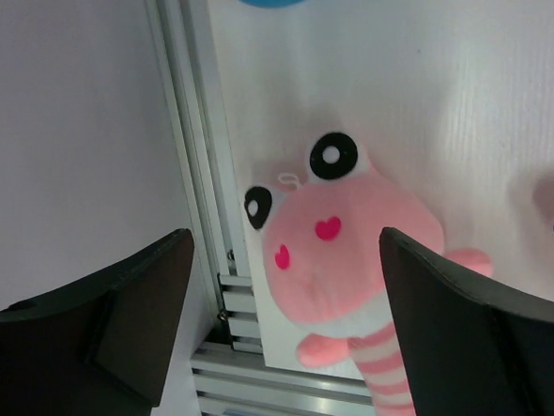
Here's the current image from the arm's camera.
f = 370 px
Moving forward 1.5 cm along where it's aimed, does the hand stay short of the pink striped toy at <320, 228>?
Yes.
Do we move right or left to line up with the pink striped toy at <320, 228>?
Going by the photo, right.
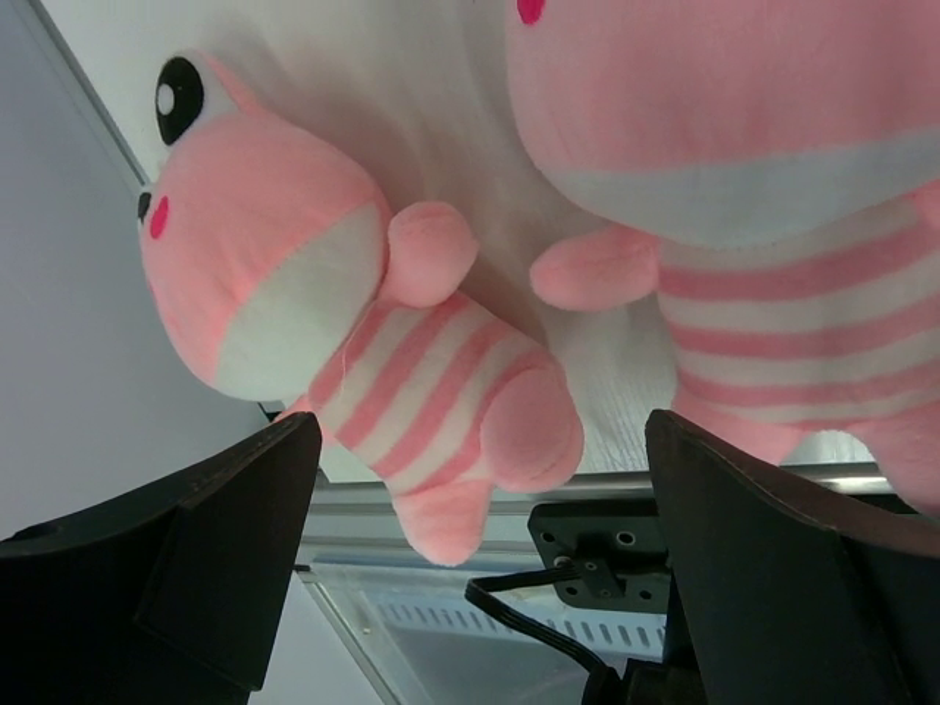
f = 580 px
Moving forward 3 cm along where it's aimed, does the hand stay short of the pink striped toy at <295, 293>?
Yes.
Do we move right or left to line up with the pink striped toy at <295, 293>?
Going by the photo, left.
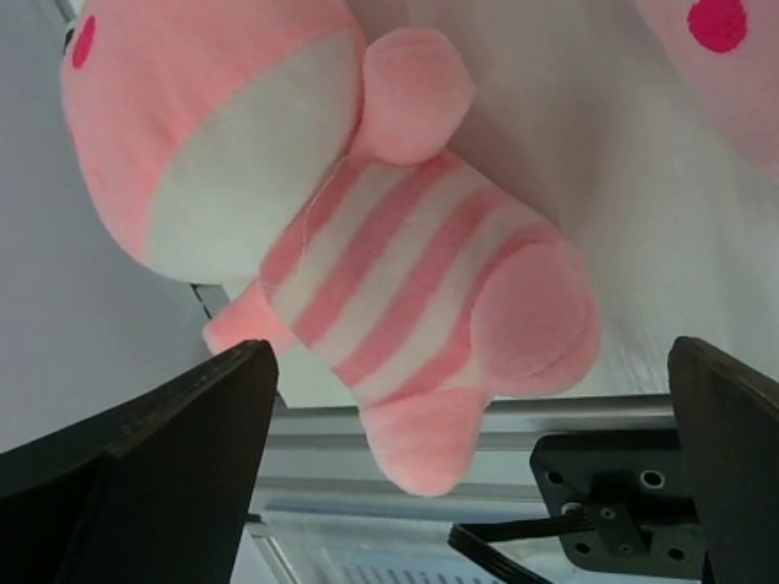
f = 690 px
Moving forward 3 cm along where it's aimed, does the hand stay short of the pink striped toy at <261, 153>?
Yes.
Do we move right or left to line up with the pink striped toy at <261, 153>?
Going by the photo, left.
